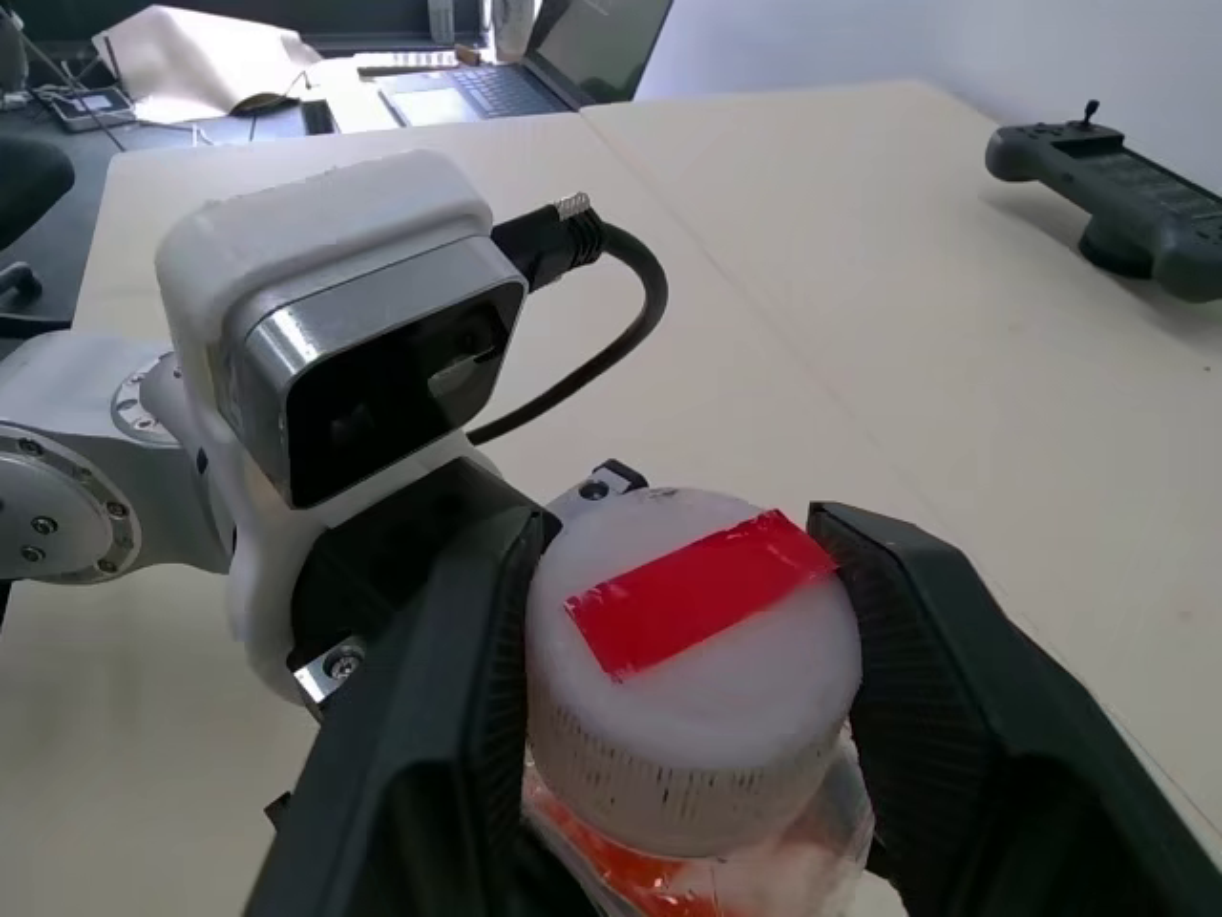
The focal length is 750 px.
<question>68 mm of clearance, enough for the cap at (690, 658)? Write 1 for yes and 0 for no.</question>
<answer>1</answer>
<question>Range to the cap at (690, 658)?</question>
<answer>7.9 cm</answer>
